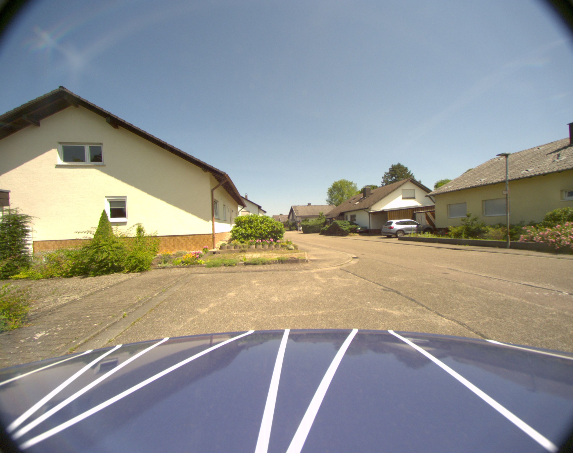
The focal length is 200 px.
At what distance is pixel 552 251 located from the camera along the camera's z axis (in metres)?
8.70

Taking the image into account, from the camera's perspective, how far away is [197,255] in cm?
864

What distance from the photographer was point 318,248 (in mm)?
15384

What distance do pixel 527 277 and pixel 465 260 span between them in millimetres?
3090

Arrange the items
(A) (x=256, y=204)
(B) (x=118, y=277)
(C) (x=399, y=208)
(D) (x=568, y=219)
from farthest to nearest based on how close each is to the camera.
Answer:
1. (A) (x=256, y=204)
2. (C) (x=399, y=208)
3. (D) (x=568, y=219)
4. (B) (x=118, y=277)

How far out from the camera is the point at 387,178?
56046 millimetres

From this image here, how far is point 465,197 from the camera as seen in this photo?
1626cm

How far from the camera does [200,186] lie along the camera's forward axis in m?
10.5

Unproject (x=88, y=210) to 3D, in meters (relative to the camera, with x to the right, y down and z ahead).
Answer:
(-9.77, -0.90, 9.87)

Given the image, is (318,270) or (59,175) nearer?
(318,270)

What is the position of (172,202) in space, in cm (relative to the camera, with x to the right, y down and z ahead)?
(-614, -140, 1074)

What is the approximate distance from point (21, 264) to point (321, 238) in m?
22.7

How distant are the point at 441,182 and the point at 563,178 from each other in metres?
67.7

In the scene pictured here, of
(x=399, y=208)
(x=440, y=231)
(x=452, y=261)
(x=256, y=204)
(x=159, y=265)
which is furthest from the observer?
(x=256, y=204)

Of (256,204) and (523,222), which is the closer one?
(523,222)

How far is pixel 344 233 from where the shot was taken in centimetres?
2516

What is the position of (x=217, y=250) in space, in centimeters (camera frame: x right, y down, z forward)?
(-381, 118, 1093)

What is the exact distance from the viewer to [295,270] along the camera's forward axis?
7.90 metres

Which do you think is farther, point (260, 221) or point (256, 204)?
point (256, 204)

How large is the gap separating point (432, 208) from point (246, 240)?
2163 cm

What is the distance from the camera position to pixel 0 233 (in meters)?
6.59

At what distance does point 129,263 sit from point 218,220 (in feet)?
20.5

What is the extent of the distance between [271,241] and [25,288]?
907 cm
